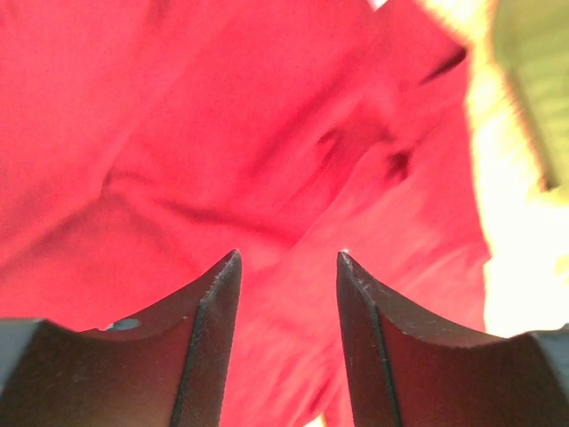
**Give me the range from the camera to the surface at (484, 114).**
I'd estimate 29.9 centimeters.

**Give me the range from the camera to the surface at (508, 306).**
I'd estimate 34.4 centimeters.

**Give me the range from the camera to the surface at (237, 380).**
I'd estimate 25.6 centimeters.

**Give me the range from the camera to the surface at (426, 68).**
I'd estimate 26.8 centimeters.

